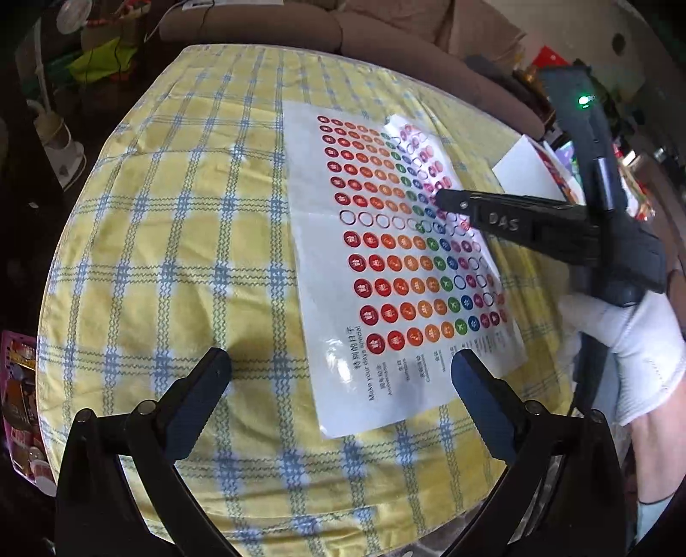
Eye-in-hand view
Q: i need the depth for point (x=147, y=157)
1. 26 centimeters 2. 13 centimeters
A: 2
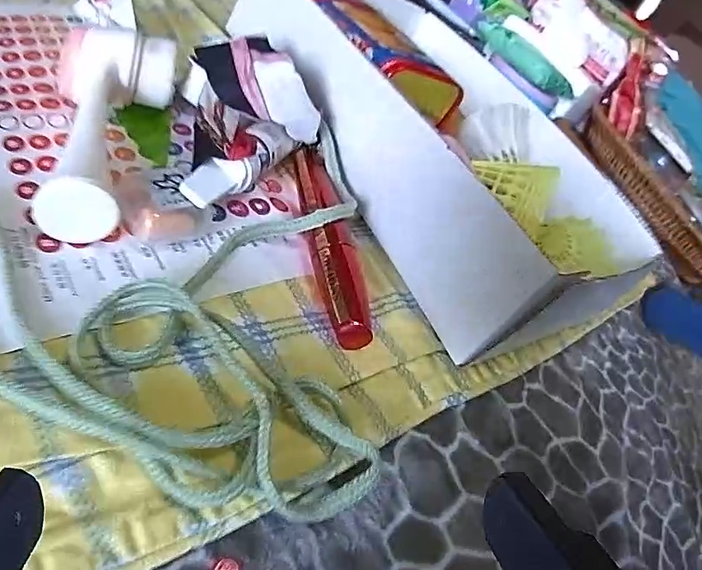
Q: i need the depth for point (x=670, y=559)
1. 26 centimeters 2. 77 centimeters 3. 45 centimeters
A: 1
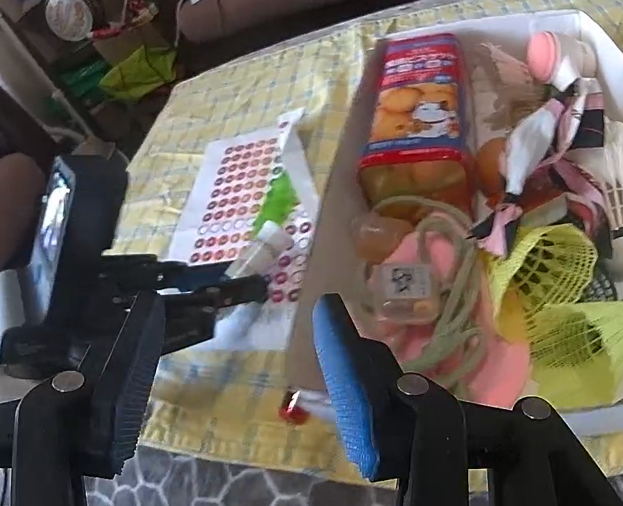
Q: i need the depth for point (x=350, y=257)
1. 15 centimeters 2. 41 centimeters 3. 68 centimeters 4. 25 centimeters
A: 4
